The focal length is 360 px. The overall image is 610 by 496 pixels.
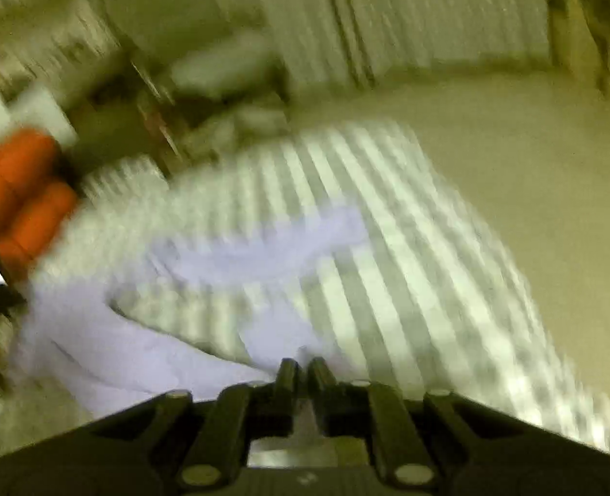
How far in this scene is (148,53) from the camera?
4.644ft

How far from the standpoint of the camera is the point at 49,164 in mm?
655

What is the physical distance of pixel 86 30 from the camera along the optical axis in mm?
1491

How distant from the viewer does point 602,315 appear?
58.0cm

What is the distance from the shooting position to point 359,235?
35.5cm

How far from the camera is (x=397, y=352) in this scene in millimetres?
255

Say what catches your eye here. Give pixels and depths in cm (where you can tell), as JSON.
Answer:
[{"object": "grey-checked bed cover", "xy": [420, 260], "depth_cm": 31.2}, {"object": "pale lavender garment", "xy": [124, 352]}]

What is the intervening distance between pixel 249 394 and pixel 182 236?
39.8cm

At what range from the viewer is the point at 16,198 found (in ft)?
1.84

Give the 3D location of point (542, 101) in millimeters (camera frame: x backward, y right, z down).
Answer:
(-1291, 1073, -702)

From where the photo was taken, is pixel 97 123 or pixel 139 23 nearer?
pixel 97 123

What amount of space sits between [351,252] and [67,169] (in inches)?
30.72

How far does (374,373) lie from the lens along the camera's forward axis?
0.25m

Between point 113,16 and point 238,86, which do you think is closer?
point 113,16

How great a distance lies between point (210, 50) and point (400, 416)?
1657mm

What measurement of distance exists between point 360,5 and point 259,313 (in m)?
1.81

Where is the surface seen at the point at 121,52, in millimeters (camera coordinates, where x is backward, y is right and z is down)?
(-1435, -902, -994)

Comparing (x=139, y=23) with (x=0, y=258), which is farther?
(x=139, y=23)
